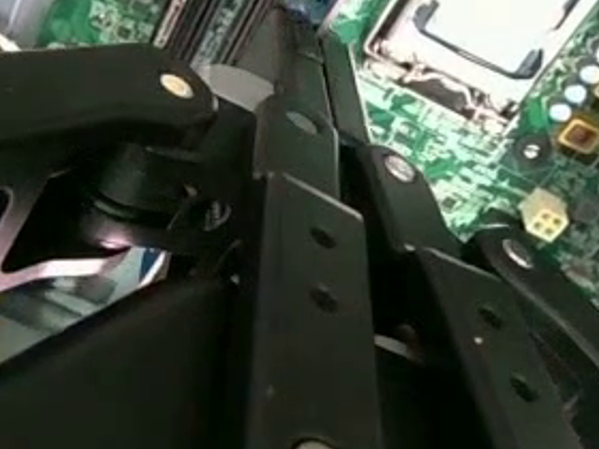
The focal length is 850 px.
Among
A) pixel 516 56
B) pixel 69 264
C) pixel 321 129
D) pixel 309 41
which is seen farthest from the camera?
pixel 516 56

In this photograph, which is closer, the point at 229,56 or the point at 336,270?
the point at 336,270

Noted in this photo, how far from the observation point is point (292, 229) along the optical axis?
9.2cm

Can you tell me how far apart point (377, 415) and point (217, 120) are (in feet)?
0.193

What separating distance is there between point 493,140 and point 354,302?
197mm

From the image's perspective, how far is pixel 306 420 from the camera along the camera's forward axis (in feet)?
0.230

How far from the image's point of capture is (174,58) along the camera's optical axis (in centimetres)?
11.7

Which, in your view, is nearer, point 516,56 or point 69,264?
point 69,264

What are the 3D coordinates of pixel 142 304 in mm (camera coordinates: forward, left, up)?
(83, 15, -8)

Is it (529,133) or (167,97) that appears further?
(529,133)

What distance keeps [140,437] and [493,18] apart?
199 mm

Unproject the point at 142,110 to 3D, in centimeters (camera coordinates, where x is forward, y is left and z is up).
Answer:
(10.3, 2.0, 1.4)

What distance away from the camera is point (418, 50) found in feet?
0.823

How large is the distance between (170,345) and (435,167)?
0.210m

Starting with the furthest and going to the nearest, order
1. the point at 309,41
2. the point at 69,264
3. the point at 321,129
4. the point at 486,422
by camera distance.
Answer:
the point at 309,41, the point at 321,129, the point at 69,264, the point at 486,422

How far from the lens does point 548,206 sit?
28.1cm

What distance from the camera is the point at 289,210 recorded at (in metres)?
0.095

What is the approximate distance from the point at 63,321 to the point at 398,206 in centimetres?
24.7

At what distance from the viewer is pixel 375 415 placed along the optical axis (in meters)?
0.074

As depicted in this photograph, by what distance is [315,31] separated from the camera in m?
0.160

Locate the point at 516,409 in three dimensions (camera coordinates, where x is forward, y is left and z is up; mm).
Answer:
(85, -20, -17)

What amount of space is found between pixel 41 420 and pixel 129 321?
1.5 centimetres

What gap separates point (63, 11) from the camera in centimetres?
25.6
